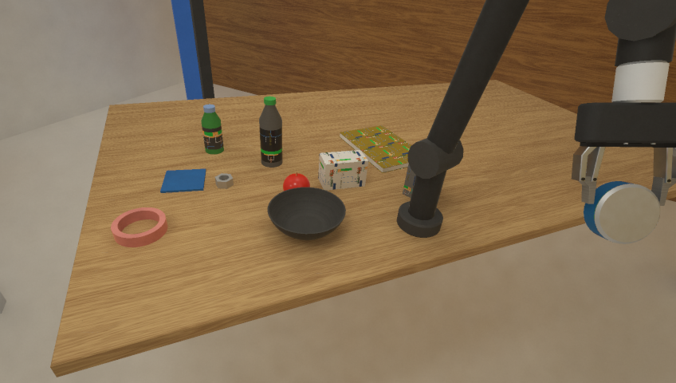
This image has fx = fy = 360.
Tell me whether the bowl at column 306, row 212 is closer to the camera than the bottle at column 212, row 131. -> Yes.
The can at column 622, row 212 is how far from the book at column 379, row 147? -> Approximately 68.7 cm.
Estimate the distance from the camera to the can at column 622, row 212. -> Approximately 49.4 cm.
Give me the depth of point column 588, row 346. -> Approximately 167.4 cm.
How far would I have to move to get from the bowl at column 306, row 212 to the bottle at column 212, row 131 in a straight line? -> Approximately 38.2 cm.
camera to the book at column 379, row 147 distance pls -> Approximately 110.8 cm.
